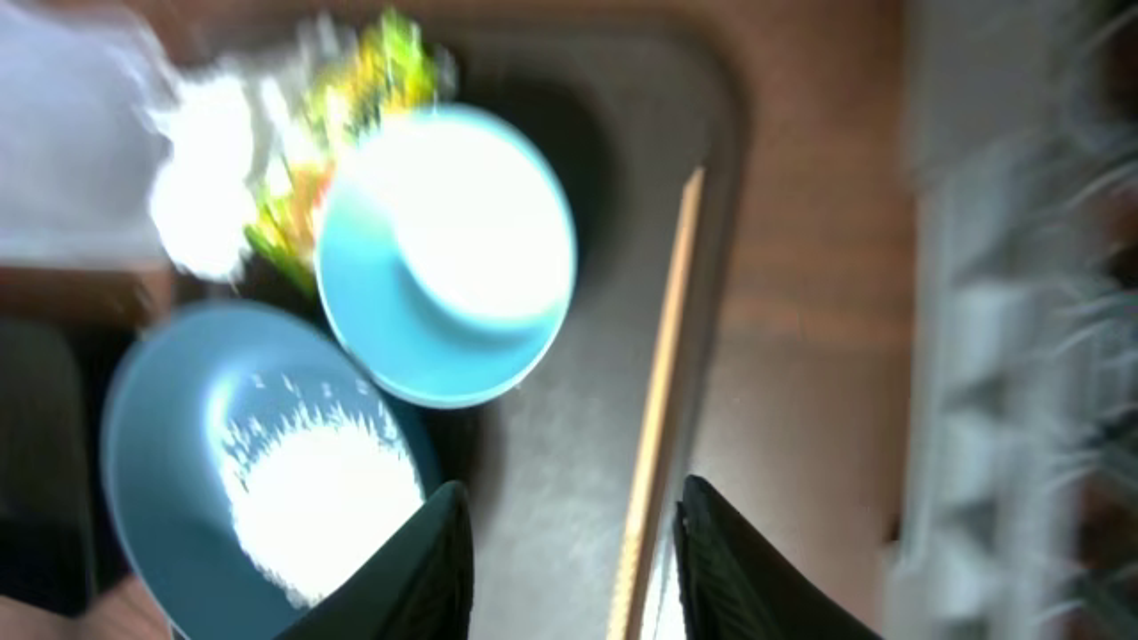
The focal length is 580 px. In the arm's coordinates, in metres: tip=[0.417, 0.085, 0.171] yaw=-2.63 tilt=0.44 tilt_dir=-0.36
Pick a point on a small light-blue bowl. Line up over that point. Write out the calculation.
Small light-blue bowl: pixel (448, 361)
Going straight down, the gripper lands at: (678, 359)
Error right in the image ≈ -0.107 m
Error up in the image ≈ -0.004 m
Image right, in the arm's axes = (cos(yaw), sin(yaw)) = (cos(-2.63), sin(-2.63)) = (-0.872, -0.490)
Image up, in the arm's axes = (-sin(yaw), cos(yaw)) = (0.490, -0.872)
Move = error right * image right + error up * image up = -0.107 * (-0.872, -0.490) + (-0.004) * (0.490, -0.872) = (0.091, 0.056) m
New position = tip + move = (0.417, 0.085) + (0.091, 0.056) = (0.508, 0.141) m
Length of the move = sqrt(0.091^2 + 0.056^2) = 0.107 m
Already lined up (within 0.02 m)? 0.107 >= 0.02, so no
